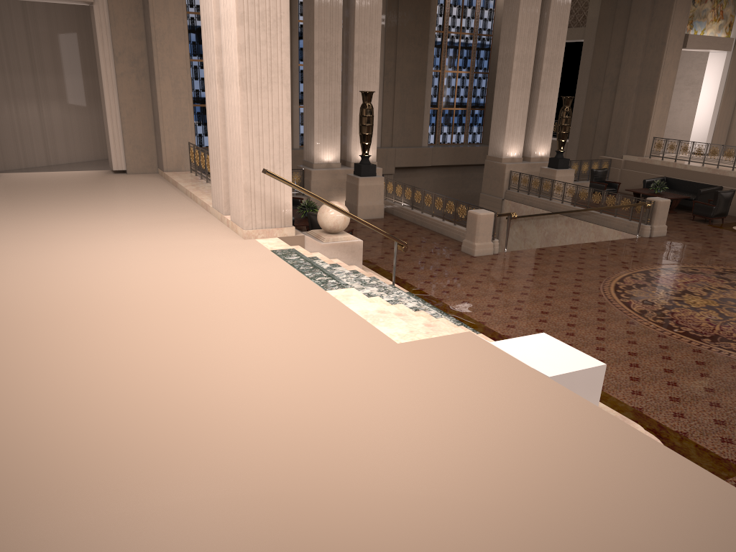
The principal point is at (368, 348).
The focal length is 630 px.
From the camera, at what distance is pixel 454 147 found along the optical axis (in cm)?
2460

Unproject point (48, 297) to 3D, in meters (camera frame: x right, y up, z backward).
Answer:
(-3.16, 0.50, -6.26)

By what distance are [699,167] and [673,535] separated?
17.4 meters

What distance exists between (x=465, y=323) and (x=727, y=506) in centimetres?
541

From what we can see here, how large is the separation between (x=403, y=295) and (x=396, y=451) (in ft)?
15.2

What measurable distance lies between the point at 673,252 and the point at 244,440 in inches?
459

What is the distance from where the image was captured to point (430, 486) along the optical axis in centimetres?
359

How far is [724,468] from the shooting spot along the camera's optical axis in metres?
5.61

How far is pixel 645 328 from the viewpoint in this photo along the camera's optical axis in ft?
28.9

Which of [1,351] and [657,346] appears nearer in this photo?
[1,351]

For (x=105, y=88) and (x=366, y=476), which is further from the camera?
(x=105, y=88)

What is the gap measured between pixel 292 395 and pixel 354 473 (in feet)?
3.45

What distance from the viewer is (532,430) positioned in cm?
421

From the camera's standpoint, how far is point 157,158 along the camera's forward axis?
13.9m

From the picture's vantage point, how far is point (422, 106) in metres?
23.6

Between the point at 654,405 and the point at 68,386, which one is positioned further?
the point at 654,405

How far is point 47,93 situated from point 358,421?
19038mm

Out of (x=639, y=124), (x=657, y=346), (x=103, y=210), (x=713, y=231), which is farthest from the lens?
(x=639, y=124)

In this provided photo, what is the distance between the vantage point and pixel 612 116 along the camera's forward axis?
20323 mm

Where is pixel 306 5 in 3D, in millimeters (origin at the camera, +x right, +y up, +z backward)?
(-1411, 7880, -14535)

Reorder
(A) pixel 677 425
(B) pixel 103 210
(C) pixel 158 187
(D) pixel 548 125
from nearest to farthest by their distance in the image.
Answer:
(A) pixel 677 425 → (B) pixel 103 210 → (C) pixel 158 187 → (D) pixel 548 125

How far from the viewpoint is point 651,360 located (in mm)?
7792

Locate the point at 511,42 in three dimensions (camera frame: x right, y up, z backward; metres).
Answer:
(3.84, 8.22, -16.98)
